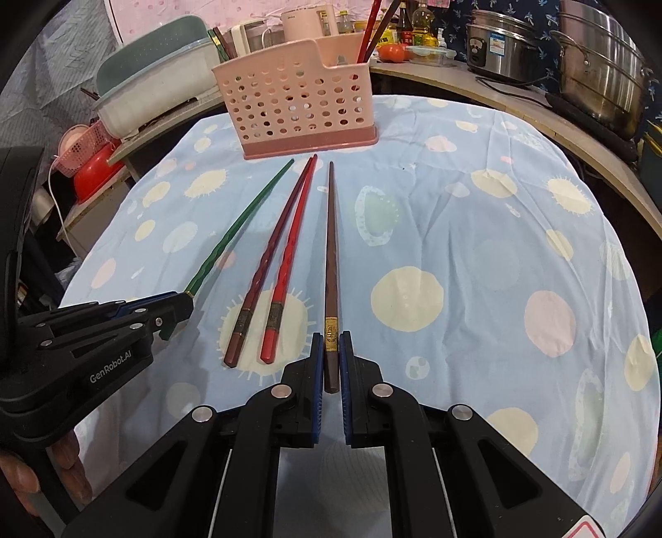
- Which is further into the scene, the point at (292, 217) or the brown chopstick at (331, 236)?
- The point at (292, 217).
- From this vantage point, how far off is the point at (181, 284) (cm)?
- About 19.3 cm.
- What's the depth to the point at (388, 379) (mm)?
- About 130 mm.
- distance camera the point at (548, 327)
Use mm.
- About 123 mm.
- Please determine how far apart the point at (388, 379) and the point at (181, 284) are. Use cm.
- About 17.9 cm.
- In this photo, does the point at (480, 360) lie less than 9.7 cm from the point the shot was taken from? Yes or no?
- No.
